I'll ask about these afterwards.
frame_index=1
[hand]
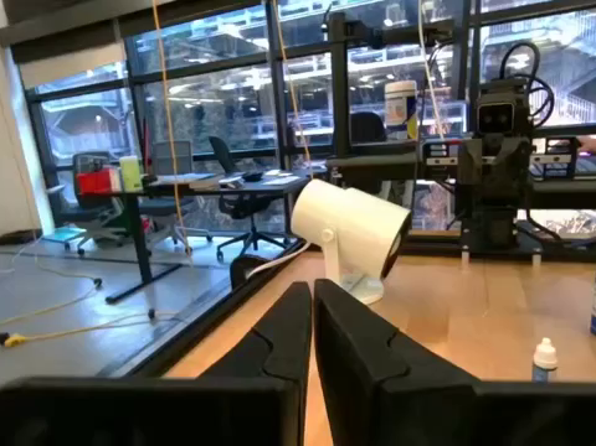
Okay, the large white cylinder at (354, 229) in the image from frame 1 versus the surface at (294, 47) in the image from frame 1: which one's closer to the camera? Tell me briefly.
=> The large white cylinder at (354, 229) in the image from frame 1 sits closer.
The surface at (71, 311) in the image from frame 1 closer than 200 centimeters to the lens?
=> no
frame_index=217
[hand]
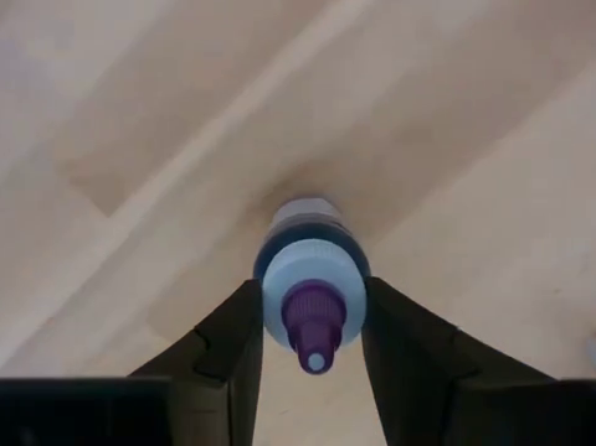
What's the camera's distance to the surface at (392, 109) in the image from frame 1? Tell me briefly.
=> It's roughly 147.6 centimeters from the lens.
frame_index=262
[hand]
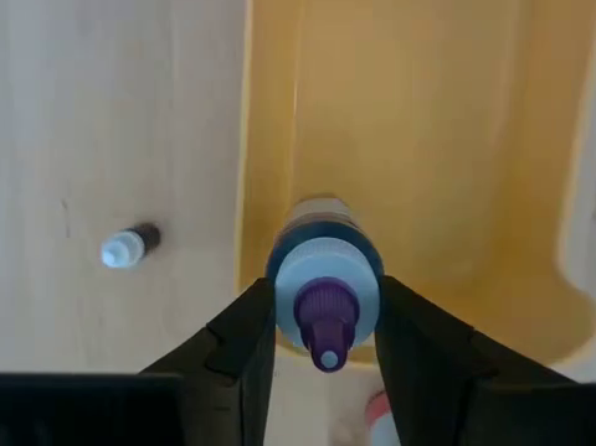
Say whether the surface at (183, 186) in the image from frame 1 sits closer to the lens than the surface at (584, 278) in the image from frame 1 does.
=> no
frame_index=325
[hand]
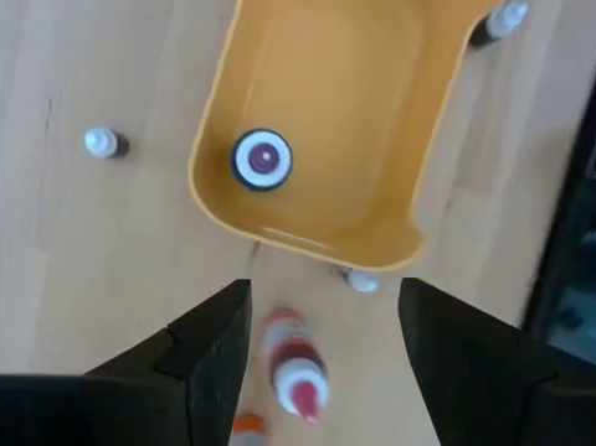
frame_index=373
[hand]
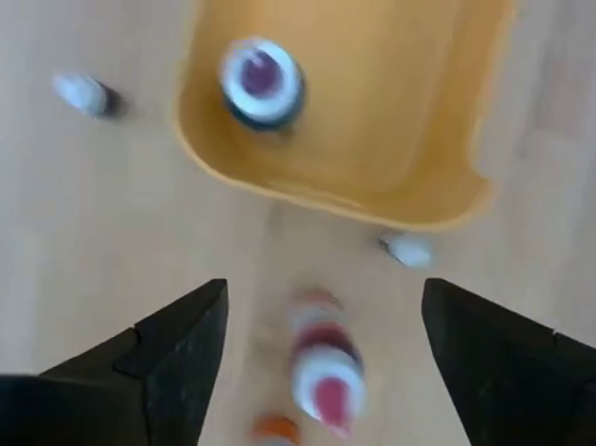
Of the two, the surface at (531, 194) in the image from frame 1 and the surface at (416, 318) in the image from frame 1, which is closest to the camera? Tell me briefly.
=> The surface at (416, 318) in the image from frame 1 is nearer.
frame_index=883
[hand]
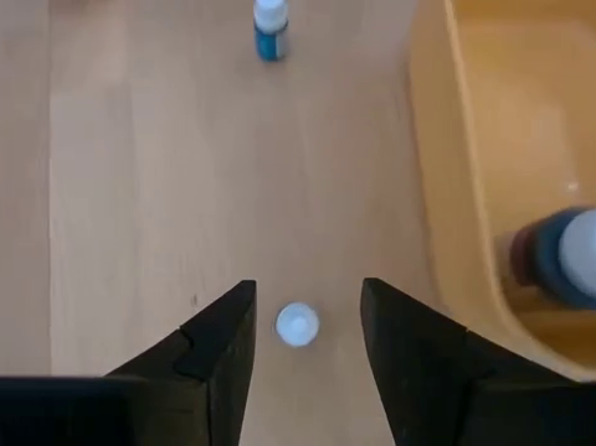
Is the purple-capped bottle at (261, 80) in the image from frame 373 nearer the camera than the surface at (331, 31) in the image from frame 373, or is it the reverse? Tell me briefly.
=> The nearer one is the purple-capped bottle at (261, 80) in the image from frame 373.
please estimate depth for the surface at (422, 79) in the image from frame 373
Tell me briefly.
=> Around 24.4 centimeters.
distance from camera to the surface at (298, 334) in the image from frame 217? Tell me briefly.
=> Roughly 8.5 centimeters.
